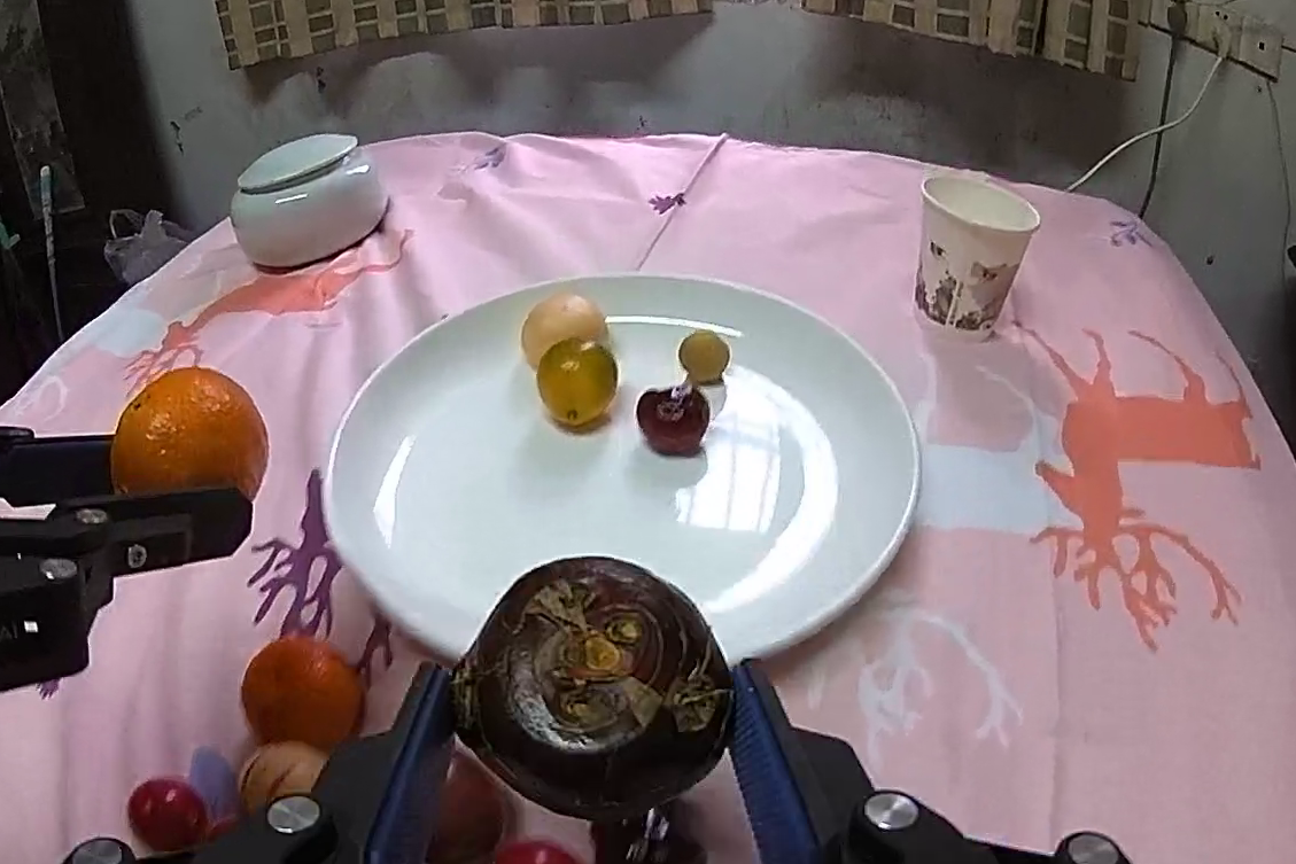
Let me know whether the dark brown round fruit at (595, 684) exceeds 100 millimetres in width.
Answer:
no
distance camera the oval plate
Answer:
316 millimetres
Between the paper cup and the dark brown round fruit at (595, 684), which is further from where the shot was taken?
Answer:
the paper cup
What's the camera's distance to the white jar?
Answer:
490 millimetres
